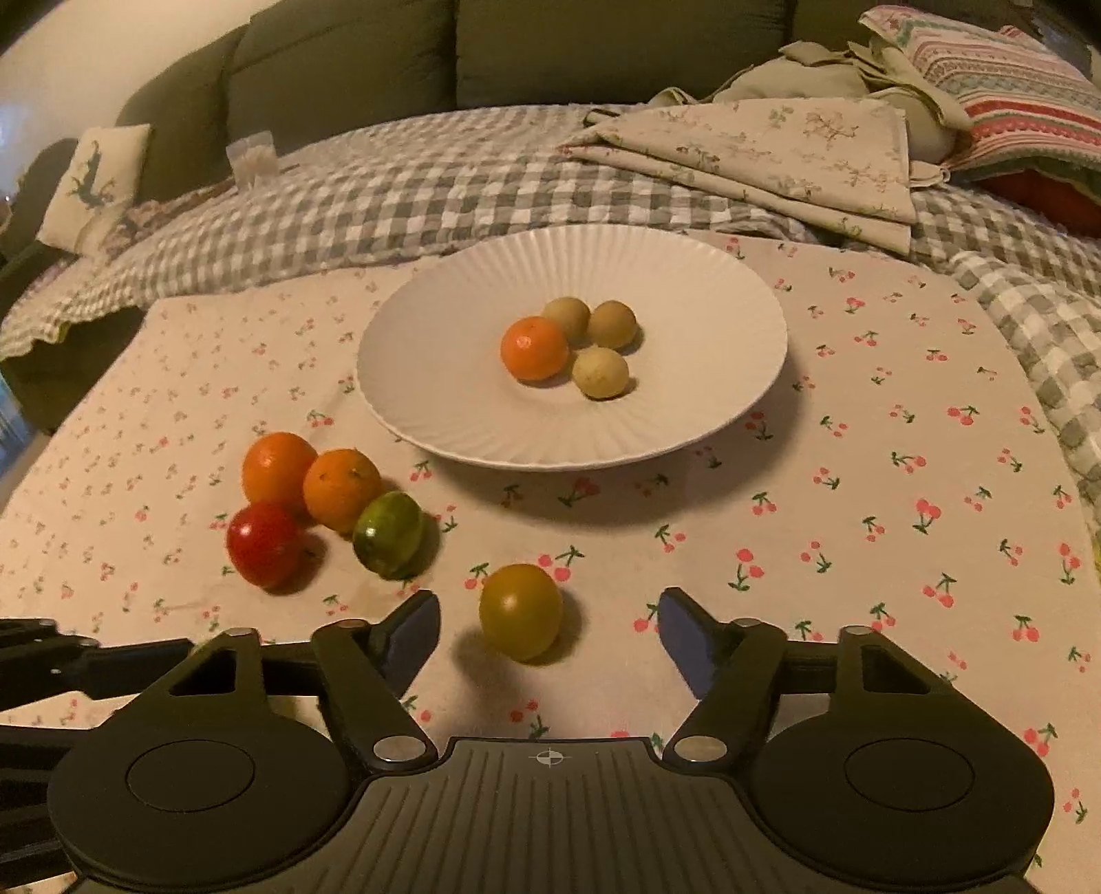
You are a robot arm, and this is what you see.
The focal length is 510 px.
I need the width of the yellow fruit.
1.1 inches

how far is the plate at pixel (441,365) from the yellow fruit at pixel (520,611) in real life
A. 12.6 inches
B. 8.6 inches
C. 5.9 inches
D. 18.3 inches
C

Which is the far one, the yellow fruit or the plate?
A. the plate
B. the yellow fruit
A

